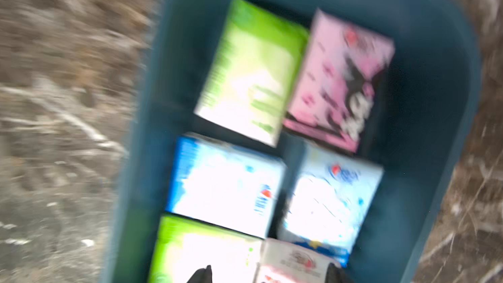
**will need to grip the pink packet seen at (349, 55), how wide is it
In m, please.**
Around 0.05 m, I'd say.

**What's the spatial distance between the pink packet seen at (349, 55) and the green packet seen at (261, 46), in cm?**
I'd say 5 cm.

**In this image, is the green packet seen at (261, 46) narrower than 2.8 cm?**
no

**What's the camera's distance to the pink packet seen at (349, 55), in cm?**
About 14 cm.

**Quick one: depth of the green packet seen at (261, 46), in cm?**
The green packet seen at (261, 46) sits about 14 cm away.

